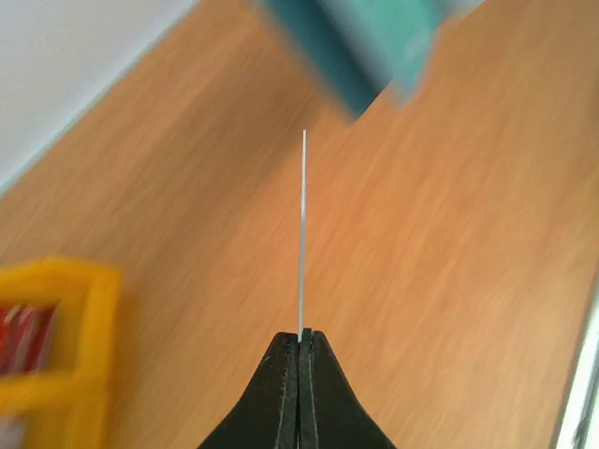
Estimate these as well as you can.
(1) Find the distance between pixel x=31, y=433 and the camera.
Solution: Looking through the camera, pixel x=31, y=433 is about 0.351 m away.
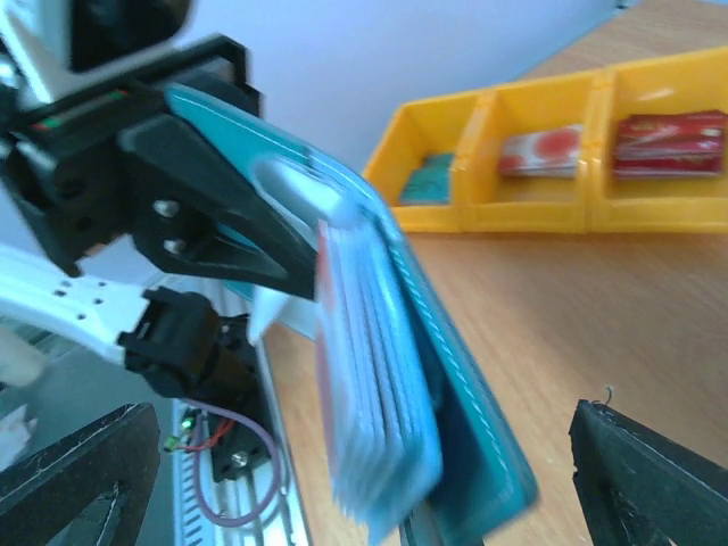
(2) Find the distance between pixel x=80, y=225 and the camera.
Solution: Looking through the camera, pixel x=80, y=225 is about 0.152 m away.
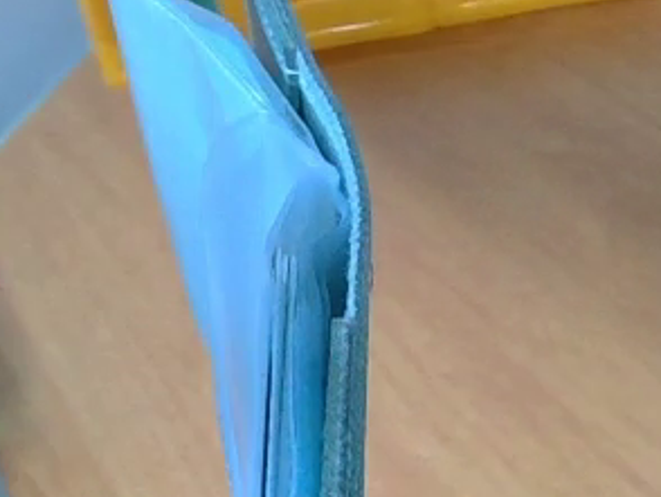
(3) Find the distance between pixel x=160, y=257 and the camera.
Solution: Looking through the camera, pixel x=160, y=257 is about 0.535 m away.
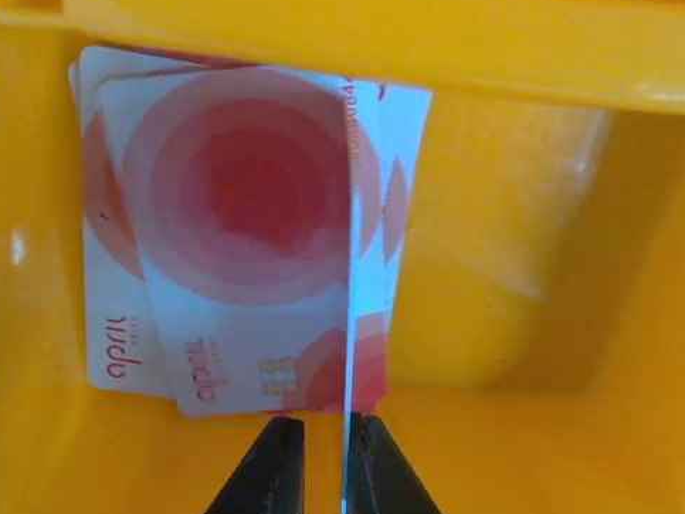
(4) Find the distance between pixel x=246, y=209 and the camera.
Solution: Looking through the camera, pixel x=246, y=209 is about 0.115 m away.
